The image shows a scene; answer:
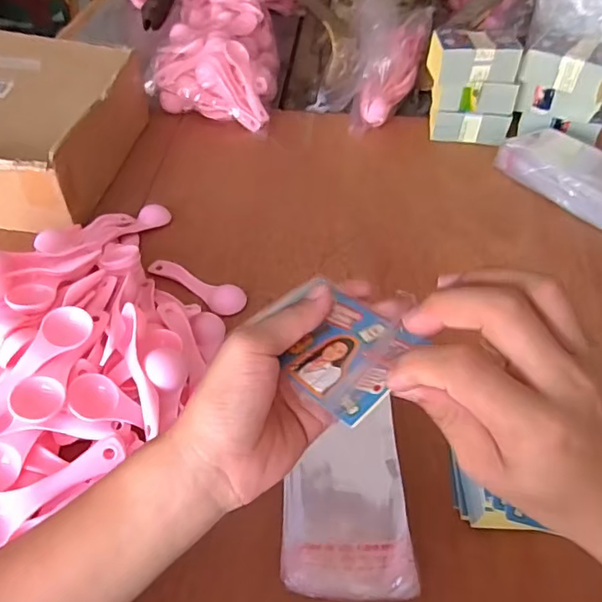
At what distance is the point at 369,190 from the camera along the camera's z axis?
2.196ft

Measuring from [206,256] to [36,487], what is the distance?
29.5 centimetres

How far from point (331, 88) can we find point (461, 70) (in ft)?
0.616

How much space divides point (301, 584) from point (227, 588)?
0.052 meters

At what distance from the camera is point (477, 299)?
22.9 centimetres

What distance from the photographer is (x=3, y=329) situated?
1.253ft

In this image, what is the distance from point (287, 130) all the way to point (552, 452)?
2.098 feet

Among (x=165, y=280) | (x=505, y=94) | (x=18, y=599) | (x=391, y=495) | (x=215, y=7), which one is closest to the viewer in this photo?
(x=18, y=599)

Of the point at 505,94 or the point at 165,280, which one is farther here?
the point at 505,94

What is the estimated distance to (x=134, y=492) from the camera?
0.255m

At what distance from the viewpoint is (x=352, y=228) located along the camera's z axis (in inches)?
24.29

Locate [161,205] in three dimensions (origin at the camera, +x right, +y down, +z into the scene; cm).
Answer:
(-16.5, -11.2, 62.5)

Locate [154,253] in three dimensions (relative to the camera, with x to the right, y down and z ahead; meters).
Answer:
(-0.160, -0.051, 0.573)

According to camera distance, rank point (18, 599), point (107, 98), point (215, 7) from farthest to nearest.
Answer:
1. point (215, 7)
2. point (107, 98)
3. point (18, 599)

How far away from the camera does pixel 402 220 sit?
0.632 m

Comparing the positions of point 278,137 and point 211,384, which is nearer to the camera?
point 211,384

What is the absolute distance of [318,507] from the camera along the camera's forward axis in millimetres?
369

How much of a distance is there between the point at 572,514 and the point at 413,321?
0.109m

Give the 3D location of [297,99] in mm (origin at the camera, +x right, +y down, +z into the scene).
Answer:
(-8, -319, 863)

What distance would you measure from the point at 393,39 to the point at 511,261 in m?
0.360

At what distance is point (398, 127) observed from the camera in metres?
0.780

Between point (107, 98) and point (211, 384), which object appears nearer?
point (211, 384)

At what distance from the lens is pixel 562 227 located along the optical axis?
62.3 centimetres
